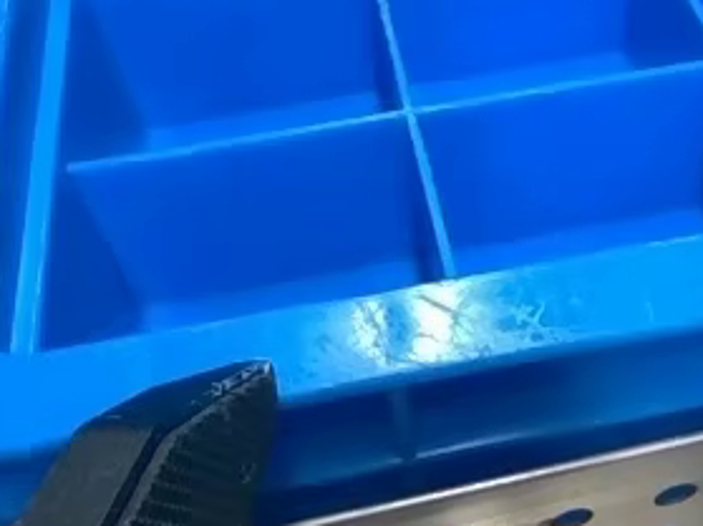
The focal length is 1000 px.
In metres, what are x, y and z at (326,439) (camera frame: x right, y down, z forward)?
(-0.003, 0.020, 0.116)

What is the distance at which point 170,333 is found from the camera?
4.28 inches

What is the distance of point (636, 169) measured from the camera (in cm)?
16.7

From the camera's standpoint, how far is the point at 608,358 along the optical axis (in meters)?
0.110

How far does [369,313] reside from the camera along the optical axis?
107 mm

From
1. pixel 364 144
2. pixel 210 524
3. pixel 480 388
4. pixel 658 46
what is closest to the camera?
pixel 210 524

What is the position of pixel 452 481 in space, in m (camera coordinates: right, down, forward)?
(0.013, 0.028, 0.125)

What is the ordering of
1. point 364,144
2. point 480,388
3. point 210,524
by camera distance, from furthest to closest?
point 364,144 > point 480,388 > point 210,524

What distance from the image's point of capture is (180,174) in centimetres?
14.9

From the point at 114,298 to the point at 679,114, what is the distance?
0.094 m

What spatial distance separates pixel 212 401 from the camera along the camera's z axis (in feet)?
0.289

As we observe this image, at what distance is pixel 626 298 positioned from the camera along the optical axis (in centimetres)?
10.3

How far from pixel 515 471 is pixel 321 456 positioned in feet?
0.082

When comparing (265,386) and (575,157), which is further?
(575,157)

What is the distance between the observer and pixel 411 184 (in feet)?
0.519

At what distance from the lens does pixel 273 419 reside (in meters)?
0.102

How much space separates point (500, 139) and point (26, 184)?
0.229ft

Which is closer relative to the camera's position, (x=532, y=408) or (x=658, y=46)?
(x=532, y=408)

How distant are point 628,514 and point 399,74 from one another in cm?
7.7

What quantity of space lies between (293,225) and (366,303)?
2.28 inches

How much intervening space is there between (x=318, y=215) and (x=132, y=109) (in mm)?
54

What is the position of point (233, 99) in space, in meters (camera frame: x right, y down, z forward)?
(-0.023, -0.032, 0.202)

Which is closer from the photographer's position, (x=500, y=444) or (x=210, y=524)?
(x=210, y=524)
